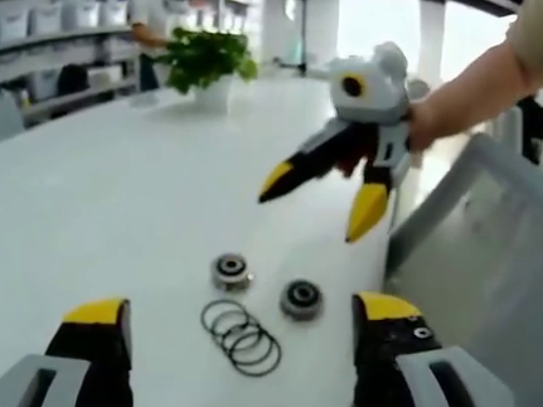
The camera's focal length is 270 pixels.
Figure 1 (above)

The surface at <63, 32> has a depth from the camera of 122 centimeters.
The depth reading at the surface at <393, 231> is 36 centimeters.
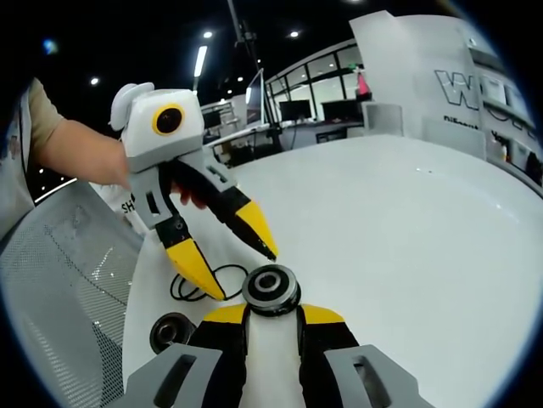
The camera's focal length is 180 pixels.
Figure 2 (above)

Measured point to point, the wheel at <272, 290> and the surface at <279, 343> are 4 centimeters apart.
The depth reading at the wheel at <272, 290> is 12 centimeters.
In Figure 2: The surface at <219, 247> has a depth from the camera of 21 centimeters.
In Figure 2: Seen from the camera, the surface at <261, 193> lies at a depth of 33 centimeters.
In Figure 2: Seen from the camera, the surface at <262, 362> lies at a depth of 9 centimeters.
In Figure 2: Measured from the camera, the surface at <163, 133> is 10 centimeters away.
